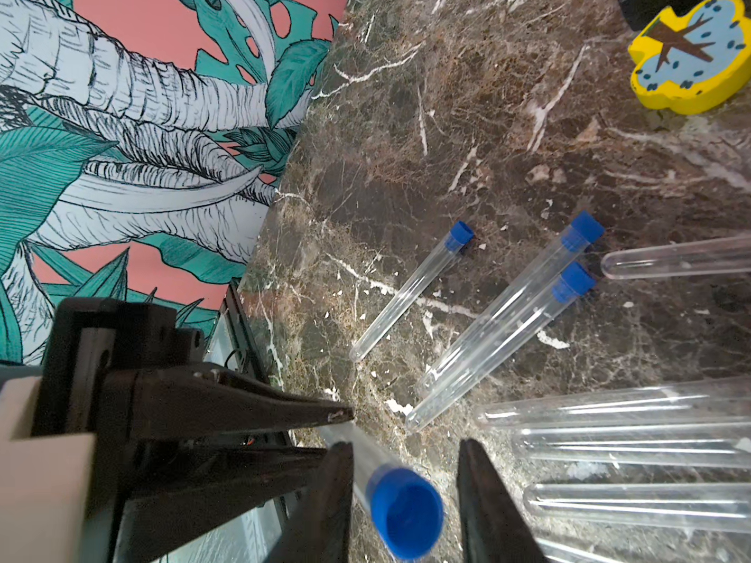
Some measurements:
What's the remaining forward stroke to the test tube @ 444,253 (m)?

0.191 meters

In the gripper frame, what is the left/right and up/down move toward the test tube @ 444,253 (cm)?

right 3.3 centimeters and down 3.7 centimeters

